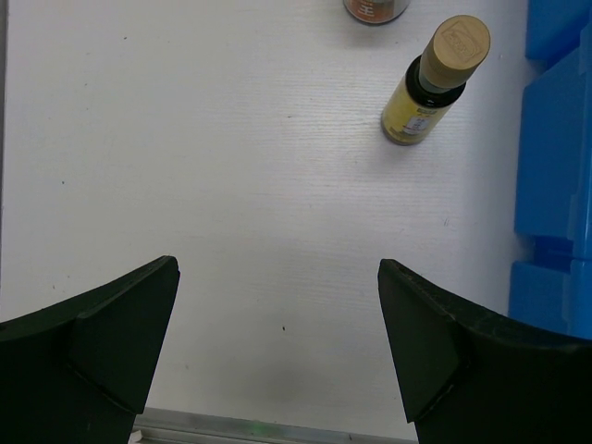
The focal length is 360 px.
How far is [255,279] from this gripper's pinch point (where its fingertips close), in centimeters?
20.4

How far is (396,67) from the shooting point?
329mm

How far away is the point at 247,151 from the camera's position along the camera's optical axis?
1.139ft

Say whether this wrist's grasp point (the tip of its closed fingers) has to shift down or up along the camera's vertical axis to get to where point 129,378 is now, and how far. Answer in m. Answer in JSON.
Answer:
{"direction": "down", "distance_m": 0.029}

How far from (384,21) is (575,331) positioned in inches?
11.13

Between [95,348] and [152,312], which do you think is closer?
[95,348]

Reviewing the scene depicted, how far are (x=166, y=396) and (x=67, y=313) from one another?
32.1 cm

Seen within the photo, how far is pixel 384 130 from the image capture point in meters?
0.331

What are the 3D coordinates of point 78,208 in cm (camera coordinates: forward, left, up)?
(37.1, 21.7, 1.8)

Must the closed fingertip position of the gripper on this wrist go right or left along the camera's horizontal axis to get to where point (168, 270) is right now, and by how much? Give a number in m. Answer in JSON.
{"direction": "left", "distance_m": 0.041}

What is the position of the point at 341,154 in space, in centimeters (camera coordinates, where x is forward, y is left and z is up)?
(33.6, -4.9, 6.5)

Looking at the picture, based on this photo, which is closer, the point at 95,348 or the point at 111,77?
the point at 95,348

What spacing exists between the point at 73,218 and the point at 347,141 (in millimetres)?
287

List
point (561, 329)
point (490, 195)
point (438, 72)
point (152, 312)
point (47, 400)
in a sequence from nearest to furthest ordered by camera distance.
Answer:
point (47, 400)
point (152, 312)
point (438, 72)
point (561, 329)
point (490, 195)

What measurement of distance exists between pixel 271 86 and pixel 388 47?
0.113 metres

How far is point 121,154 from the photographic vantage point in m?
0.363

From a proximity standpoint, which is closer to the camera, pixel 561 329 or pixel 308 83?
pixel 561 329

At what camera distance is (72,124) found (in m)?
0.370

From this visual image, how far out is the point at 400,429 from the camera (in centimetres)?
33.4

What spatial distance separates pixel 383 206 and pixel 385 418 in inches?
7.76

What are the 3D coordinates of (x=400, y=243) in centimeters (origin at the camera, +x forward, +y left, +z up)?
(33.1, -10.1, -1.7)

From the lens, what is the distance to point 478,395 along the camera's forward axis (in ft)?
0.230

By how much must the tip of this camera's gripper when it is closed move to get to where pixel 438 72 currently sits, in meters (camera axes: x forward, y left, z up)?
(0.040, -0.084, 0.097)

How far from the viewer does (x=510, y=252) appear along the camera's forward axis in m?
0.319

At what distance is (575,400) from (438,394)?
42mm

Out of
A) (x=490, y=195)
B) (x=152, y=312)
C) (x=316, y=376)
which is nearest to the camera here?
(x=152, y=312)

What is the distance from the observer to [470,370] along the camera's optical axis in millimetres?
74
